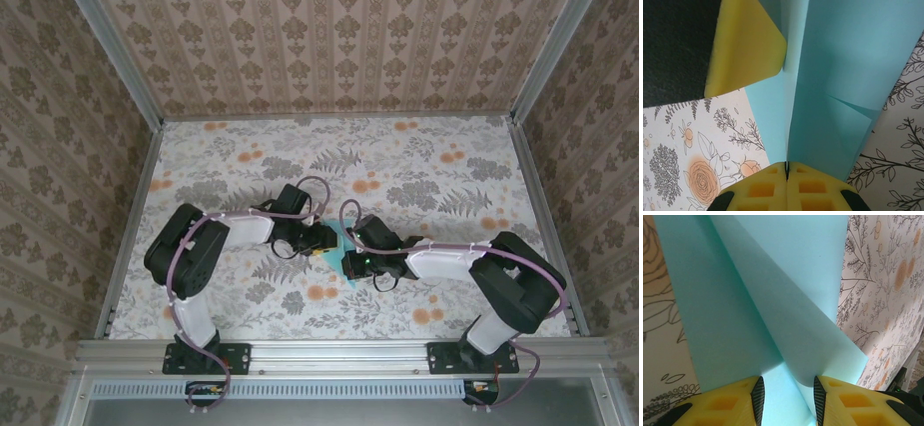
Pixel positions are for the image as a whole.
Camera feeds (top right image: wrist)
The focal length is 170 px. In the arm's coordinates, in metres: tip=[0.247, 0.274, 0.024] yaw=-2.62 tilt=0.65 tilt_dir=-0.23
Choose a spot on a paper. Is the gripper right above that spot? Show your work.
Paper: pixel (840, 66)
Going straight down, the gripper lands at: (796, 163)
Gap right in the image ≈ 0.028 m
Gap up in the image ≈ 0.055 m
Image right, in the arm's axes = (cos(yaw), sin(yaw)) = (cos(-2.62), sin(-2.62)) = (-0.867, -0.498)
Image up, in the arm's axes = (-sin(yaw), cos(yaw)) = (0.498, -0.867)
Move = gap right × image right + gap up × image up = 0.028 × (-0.867, -0.498) + 0.055 × (0.498, -0.867) = (0.003, -0.062) m
Target = tip + move = (0.247, 0.274) + (0.003, -0.062) = (0.250, 0.212) m
Distance to move = √(0.003² + (-0.062)²) = 0.062 m
Lined up (within 0.02 m)? 0.062 ≥ 0.02, so no
